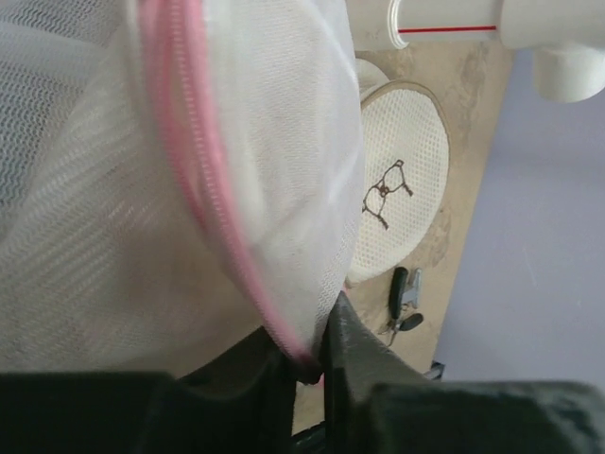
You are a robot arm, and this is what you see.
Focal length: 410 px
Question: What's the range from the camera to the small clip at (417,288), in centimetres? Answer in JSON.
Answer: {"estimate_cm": 47.0}

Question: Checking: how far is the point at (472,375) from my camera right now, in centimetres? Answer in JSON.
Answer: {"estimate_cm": 60.7}

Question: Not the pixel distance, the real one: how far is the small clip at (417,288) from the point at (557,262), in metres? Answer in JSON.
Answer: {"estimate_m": 0.245}

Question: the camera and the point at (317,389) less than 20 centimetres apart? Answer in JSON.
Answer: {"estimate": false}

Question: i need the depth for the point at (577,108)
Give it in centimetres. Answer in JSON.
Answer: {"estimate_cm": 55.6}

